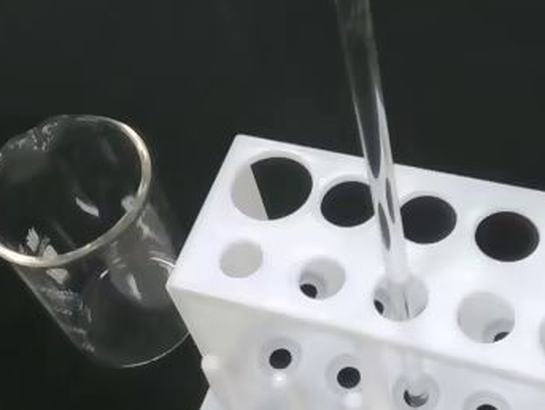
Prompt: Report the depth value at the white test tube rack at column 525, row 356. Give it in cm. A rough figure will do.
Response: 31 cm

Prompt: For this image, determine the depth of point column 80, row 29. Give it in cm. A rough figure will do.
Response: 56 cm

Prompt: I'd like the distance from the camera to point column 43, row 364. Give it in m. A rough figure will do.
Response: 0.44 m

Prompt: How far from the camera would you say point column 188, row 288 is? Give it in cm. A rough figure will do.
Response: 34 cm

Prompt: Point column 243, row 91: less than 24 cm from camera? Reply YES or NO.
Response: NO

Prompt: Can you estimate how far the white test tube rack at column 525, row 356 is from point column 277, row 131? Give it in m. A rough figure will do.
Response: 0.22 m

